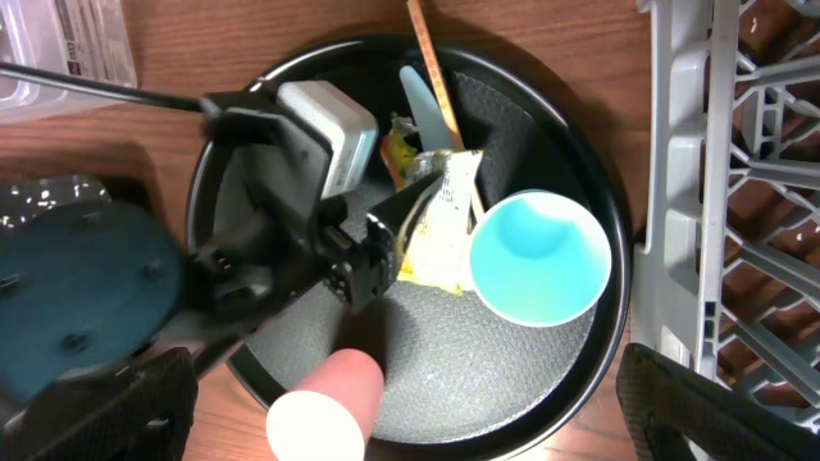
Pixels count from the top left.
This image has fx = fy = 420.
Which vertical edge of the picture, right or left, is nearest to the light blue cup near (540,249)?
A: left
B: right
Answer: B
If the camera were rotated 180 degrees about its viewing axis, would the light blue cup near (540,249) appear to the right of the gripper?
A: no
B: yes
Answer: A
